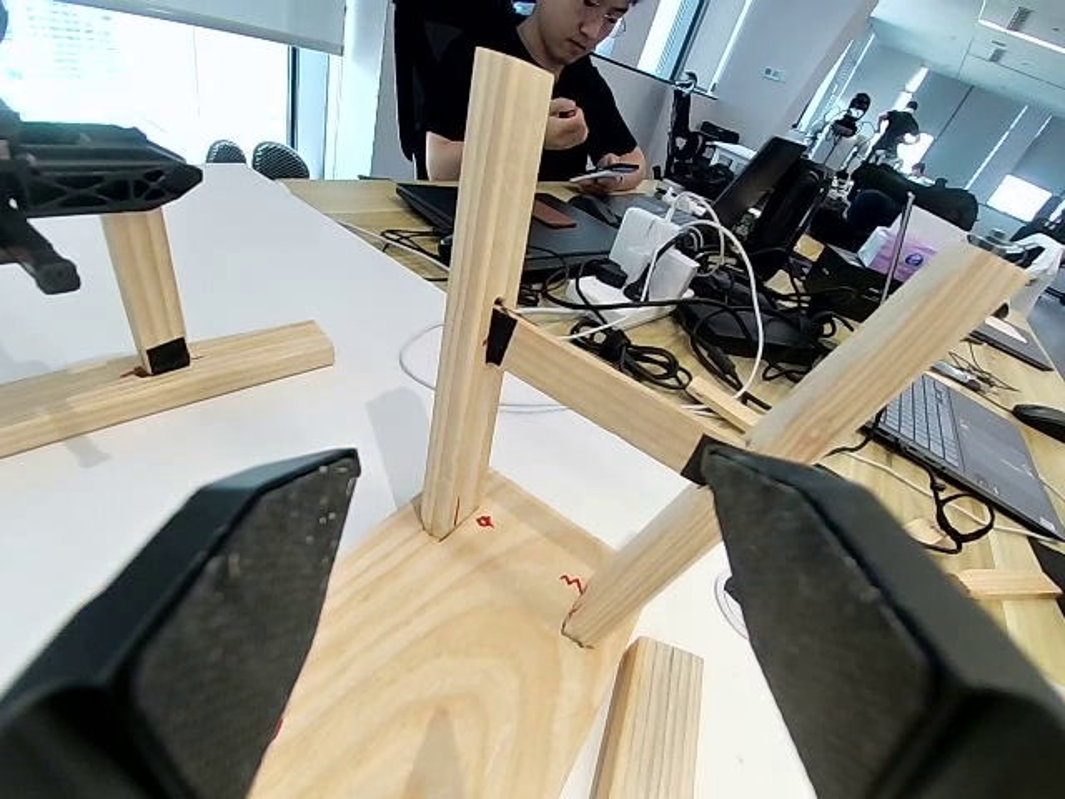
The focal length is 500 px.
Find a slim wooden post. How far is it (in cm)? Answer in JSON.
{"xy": [511, 90], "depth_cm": 17.9}
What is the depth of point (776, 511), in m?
0.076
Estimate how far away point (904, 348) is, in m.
0.160
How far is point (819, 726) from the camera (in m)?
0.065
